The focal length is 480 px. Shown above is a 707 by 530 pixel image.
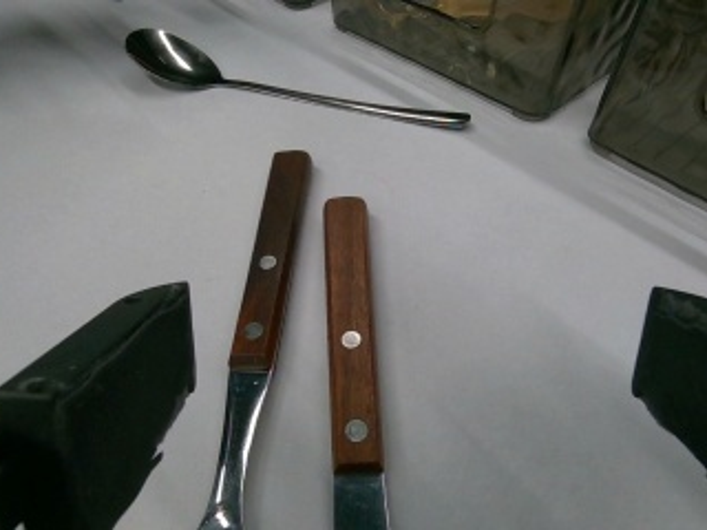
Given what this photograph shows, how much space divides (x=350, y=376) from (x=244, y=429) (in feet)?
0.106

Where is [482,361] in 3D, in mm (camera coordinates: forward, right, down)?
(143, 39, 29)

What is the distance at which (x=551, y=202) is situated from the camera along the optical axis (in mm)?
184

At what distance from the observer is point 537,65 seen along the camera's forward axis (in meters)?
0.201

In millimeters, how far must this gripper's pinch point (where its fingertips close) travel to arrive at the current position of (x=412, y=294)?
50

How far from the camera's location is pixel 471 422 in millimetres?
132

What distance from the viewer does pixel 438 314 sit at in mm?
155

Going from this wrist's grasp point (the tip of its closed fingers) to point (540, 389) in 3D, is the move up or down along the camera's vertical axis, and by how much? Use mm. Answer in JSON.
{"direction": "down", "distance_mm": 29}

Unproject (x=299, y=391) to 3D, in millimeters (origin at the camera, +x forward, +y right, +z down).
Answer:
(142, -16, 37)

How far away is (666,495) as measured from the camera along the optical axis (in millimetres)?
116

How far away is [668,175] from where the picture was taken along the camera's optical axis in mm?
183

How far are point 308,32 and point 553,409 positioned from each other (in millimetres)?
254

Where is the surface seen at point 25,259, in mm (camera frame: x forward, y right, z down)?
(183, -124, -2)

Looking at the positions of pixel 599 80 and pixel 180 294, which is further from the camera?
pixel 599 80

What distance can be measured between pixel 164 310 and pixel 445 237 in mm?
121

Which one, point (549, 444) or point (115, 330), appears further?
point (549, 444)

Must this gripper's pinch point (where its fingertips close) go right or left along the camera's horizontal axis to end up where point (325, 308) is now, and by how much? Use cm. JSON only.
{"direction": "left", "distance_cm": 2.0}

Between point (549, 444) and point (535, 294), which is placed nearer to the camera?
point (549, 444)

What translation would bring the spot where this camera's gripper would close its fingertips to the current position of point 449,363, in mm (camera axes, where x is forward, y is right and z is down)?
(32, 18, 23)

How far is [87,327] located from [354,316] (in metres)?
0.086

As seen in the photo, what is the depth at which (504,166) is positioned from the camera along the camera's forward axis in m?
0.199

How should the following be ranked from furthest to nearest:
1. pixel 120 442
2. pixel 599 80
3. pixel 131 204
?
pixel 599 80 → pixel 131 204 → pixel 120 442

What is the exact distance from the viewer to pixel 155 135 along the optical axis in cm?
23.0

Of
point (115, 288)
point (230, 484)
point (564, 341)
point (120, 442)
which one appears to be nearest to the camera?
point (120, 442)

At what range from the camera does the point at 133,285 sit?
0.563 ft

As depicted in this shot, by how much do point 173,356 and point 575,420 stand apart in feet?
0.352

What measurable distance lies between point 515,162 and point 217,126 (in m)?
0.139
